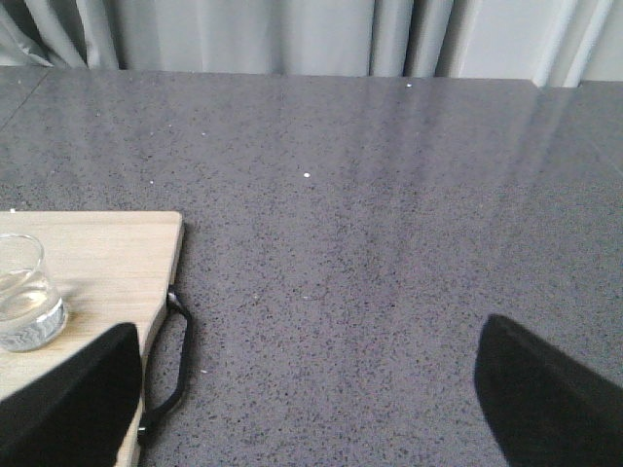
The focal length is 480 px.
Q1. Could you estimate how far the spot at (114, 103) is from the camera?
A1. 0.582 meters

Q2. Could you estimate how far the spot at (152, 49) is from the camera?
A2. 0.667 meters

Q3. Could you estimate how far the spot at (41, 158) is from the camera?
A3. 0.488 meters

Q4. Could you estimate how far the spot at (44, 93) is from the camera?
A4. 0.588 meters

Q5. Could you estimate how far the spot at (398, 121) is from the camera?
A5. 0.593 meters

Q6. Could you estimate how far the spot at (579, 274) is from the camera?
A6. 0.407 meters

Q7. What is the distance between the camera and the spot at (535, 312)?
A7. 0.373 meters

